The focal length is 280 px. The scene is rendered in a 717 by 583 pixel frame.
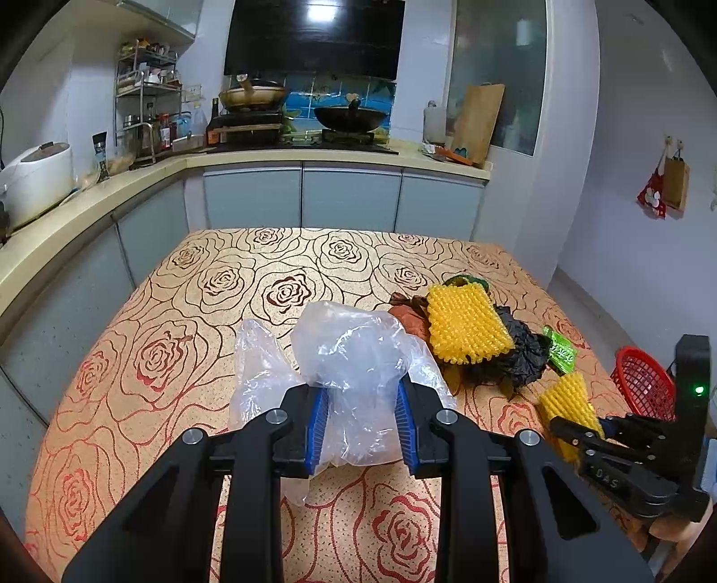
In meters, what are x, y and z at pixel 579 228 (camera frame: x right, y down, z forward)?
(1.865, -0.587, 1.718)

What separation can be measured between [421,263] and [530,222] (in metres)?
0.697

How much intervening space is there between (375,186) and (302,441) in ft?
3.266

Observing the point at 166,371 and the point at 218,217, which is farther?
the point at 218,217

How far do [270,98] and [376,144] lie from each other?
546 millimetres

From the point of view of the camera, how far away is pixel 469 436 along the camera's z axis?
66 mm

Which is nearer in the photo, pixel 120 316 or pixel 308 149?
pixel 120 316

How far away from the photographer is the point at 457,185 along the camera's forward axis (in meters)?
1.000

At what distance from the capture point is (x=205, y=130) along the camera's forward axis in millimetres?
1035

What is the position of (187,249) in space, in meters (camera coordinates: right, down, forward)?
(-0.299, -0.085, 0.414)

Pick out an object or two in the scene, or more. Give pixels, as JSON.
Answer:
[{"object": "clear plastic bag", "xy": [353, 359]}]

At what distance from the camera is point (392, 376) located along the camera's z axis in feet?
0.332

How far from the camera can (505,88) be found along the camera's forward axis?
760 mm

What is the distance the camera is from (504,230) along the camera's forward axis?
94.5cm

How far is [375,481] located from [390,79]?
1.532 metres

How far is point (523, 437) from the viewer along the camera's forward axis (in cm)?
6.2

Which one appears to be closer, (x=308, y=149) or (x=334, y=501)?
(x=334, y=501)

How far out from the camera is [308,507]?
5.59 inches
